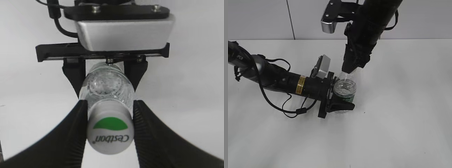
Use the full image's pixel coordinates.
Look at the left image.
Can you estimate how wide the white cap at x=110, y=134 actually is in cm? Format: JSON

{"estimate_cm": 2.7}

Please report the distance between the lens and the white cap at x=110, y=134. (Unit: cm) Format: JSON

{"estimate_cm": 10.2}

